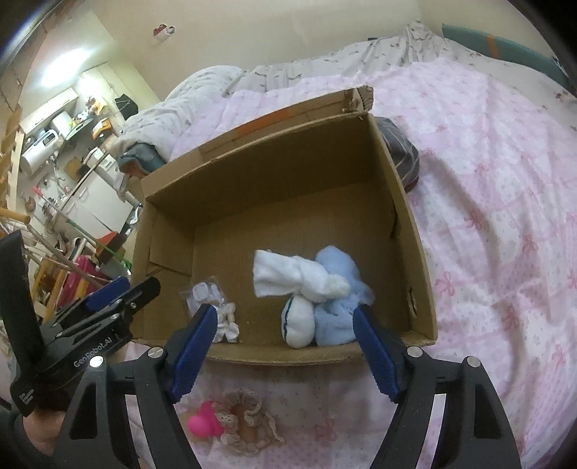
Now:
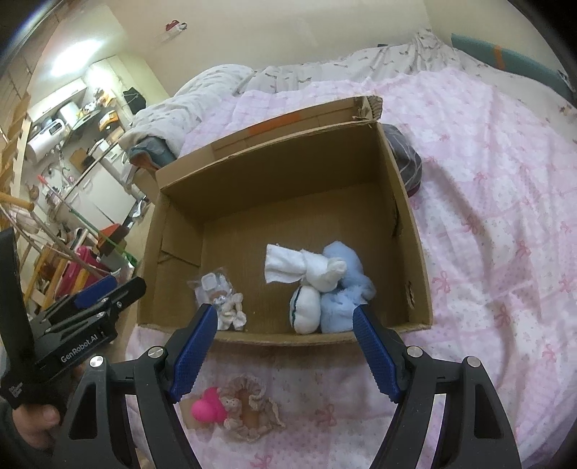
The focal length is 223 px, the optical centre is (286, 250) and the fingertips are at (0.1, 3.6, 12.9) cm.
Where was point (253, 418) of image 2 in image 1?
[251, 433]
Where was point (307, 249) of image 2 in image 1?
[300, 255]
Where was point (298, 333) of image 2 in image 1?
[291, 347]
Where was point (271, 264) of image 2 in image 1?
[261, 274]
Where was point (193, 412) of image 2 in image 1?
[190, 427]
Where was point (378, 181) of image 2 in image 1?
[373, 178]
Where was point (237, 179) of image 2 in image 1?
[223, 183]
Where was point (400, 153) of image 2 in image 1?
[395, 146]
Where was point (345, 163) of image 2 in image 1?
[336, 160]
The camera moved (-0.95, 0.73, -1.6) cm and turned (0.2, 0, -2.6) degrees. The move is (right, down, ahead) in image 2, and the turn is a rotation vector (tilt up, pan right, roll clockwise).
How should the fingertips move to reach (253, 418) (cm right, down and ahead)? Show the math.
Same point in image 1: (251, 433)
Lens distortion: too large to triangulate
Depth ~ 17.7 cm
Right of the camera ~ -3.4 cm
Down from the camera ~ 17.2 cm
Offset = (right, down, depth) - fingertips = (-3.4, 17.2, 17.7) - (0.1, 3.6, 12.9) = (-3.5, 13.6, 4.8) cm
If I closed now, would that point be between the fingertips? no
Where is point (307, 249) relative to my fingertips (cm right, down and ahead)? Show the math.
Same point in image 1: (300, 255)
Lens distortion: small
Without the rotation = (300, 255) rotated by (-0.2, 0, 2.6) degrees = (300, 256)
Parallax in x = 300 - 307 = -7 px, too small to triangulate
Depth ~ 26.8 cm
Right of the camera = (x - centre x) * depth / focal length = (307 - 286) * 26.8 / 223 = 2.5 cm
Down from the camera = (y - centre y) * depth / focal length = (249 - 250) * 26.8 / 223 = -0.1 cm
Offset = (right, down, depth) - fingertips = (2.5, -0.1, 26.8) - (0.1, 3.6, 12.9) = (2.4, -3.7, 13.9) cm
If I closed now, would that point be between the fingertips? no
